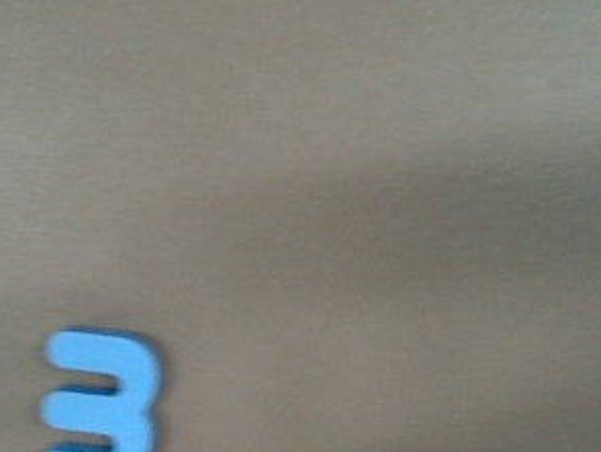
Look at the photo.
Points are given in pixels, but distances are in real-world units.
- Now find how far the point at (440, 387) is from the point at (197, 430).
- 5.6 cm
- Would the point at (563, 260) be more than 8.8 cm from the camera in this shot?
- Yes
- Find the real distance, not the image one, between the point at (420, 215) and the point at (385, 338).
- 2.9 cm
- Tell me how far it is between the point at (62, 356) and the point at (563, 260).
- 11.4 cm
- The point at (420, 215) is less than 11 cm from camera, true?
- No
